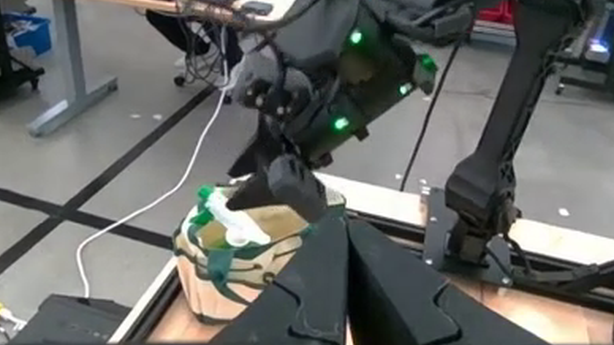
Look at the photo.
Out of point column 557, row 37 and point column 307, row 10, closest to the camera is point column 307, row 10.
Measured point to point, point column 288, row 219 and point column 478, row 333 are 0.542 m apart.
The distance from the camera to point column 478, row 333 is 0.061 m.
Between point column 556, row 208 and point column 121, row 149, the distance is 2.169 m.
